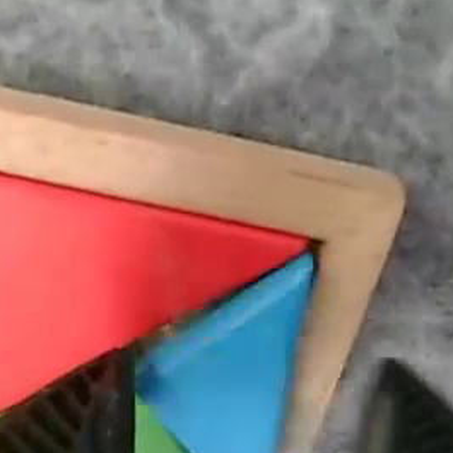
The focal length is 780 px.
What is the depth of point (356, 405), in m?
0.15
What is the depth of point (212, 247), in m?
0.12
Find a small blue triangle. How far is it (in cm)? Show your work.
Location: (216, 382)
Opposite edges: (143, 358), (287, 386)
Apparent size = √((287 - 143)² + (386 - 358)²) = 147 px
Actual size ≈ 2.4 cm
Distance from the camera = focal length · actual size / apparent size = 780 · 2.4 / 147 = 12.7 cm
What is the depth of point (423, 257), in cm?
13.1
